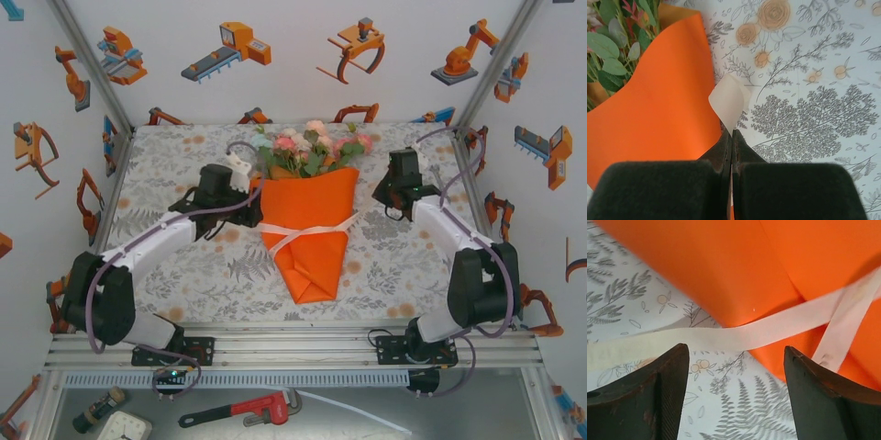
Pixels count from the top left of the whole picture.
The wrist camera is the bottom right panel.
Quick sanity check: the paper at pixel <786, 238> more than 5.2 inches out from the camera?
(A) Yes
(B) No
A
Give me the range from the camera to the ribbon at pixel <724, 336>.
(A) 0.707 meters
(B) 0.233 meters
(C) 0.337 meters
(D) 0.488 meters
B
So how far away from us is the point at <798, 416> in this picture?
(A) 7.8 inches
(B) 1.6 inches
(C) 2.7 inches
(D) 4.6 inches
D
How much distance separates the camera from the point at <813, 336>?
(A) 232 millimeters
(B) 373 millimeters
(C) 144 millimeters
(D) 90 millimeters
A
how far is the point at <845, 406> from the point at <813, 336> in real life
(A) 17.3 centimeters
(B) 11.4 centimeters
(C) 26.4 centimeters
A
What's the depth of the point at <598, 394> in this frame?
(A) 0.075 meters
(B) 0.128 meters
A
